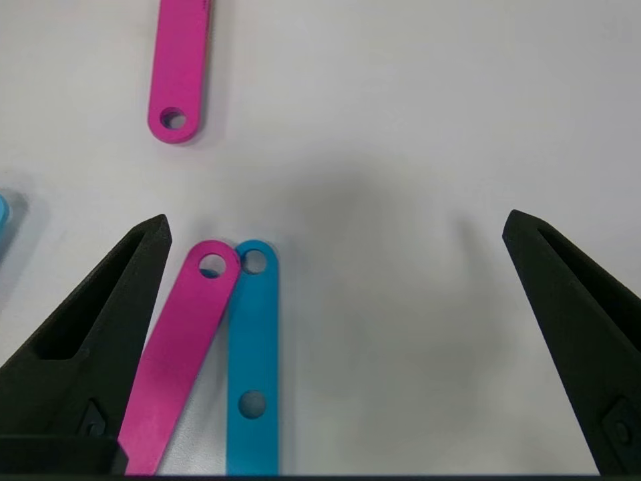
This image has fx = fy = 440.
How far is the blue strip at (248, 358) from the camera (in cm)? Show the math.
Actual size ≈ 1.8 cm
Endpoints: (228, 358), (278, 358)
Size in pixels = 278 - 228 = 50 px
Distance = focal length * actual size / size in pixels = 440 * 1.8 / 50 = 15.8 cm
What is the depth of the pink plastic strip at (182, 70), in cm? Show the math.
Actual size ≈ 2.0 cm
Endpoints: (153, 68), (203, 73)
Size in pixels = sqrt((203 - 153)^2 + (73 - 68)^2) = 50 px
Distance = focal length * actual size / size in pixels = 440 * 2.0 / 50 = 17.6 cm
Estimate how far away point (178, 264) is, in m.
0.168
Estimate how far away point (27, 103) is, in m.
0.176
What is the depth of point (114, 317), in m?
0.089
